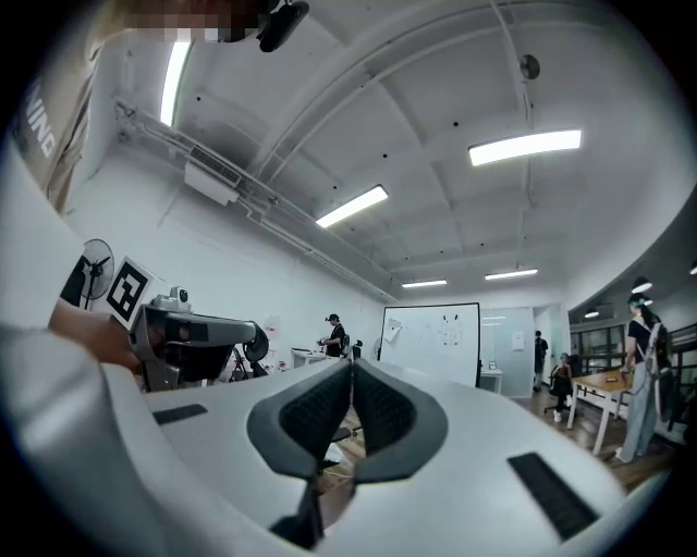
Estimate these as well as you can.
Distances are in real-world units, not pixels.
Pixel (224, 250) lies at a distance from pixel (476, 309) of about thirteen feet.
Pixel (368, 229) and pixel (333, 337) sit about nine feet from each other.
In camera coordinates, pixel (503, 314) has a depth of eleven feet.
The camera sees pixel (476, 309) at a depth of five feet.
